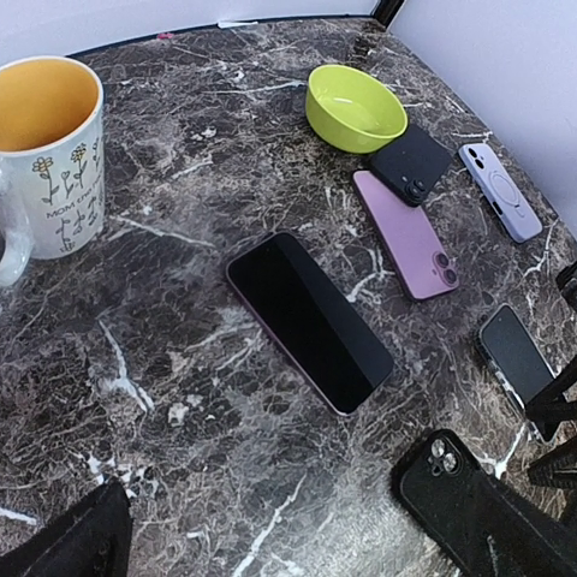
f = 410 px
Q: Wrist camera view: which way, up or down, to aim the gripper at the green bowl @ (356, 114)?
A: up
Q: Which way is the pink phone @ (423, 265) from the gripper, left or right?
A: right
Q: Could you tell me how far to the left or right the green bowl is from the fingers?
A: right 7 centimetres
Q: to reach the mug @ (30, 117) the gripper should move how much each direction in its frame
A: left 18 centimetres, up 10 centimetres, forward 19 centimetres
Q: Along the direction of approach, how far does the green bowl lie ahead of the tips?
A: approx. 42 centimetres
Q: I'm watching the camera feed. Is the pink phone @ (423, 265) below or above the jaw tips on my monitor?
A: above
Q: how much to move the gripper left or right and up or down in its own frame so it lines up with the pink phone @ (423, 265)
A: right 12 centimetres, down 5 centimetres
